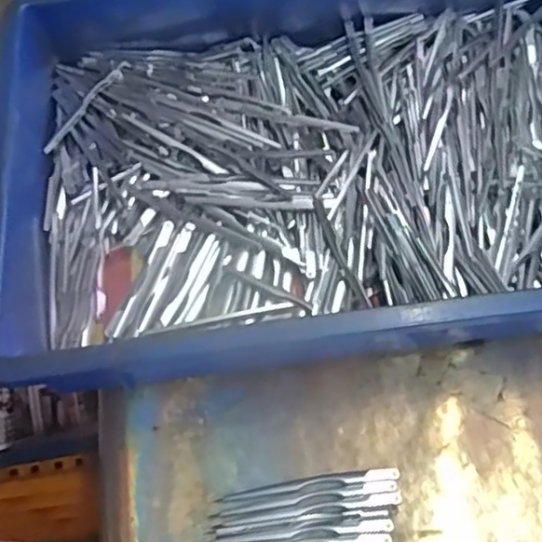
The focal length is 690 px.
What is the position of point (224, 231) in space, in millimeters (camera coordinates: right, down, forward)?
(-31, -26, 468)

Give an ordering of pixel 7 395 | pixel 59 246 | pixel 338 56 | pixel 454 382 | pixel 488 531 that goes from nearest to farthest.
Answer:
pixel 488 531
pixel 454 382
pixel 59 246
pixel 338 56
pixel 7 395

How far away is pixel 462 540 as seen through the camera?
38.1cm

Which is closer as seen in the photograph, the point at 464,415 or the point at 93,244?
the point at 464,415

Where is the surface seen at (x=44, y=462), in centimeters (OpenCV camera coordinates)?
(-23.1, 19.6, 70.7)

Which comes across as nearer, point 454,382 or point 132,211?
point 454,382

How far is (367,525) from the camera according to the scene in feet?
1.268

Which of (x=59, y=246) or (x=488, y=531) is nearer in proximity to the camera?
(x=488, y=531)

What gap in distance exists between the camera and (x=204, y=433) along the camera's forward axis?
42.6cm

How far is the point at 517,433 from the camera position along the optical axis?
40.6cm

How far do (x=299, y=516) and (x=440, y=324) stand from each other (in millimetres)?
140

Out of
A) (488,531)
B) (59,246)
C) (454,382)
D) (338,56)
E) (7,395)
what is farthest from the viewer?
(7,395)

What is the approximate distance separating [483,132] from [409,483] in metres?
0.240

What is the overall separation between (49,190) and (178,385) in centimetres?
16.3

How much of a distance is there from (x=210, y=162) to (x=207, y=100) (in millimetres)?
54

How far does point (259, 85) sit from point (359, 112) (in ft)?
0.254

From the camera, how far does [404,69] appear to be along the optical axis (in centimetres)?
50.3

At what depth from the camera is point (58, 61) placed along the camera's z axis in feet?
1.762

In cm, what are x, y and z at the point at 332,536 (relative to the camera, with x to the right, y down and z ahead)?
(3.6, 15.3, 38.7)

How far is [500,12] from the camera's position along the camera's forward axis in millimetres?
518

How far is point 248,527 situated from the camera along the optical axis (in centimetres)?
39.6

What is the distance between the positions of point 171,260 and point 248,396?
106 millimetres

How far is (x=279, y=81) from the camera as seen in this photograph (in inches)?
20.44
